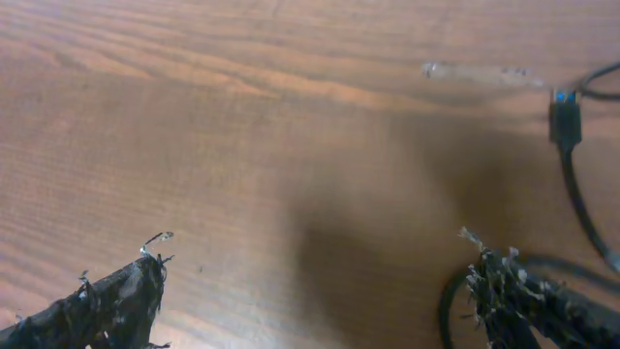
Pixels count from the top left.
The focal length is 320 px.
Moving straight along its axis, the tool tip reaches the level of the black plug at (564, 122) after 12 cm.
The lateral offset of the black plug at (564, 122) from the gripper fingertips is 16 cm right.
